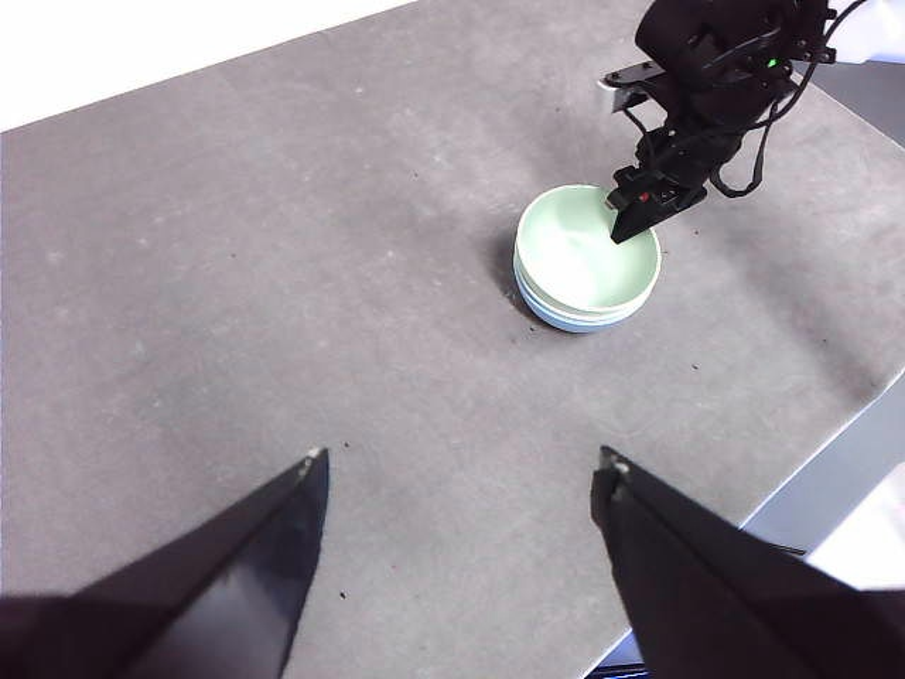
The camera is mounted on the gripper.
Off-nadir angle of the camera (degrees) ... 34
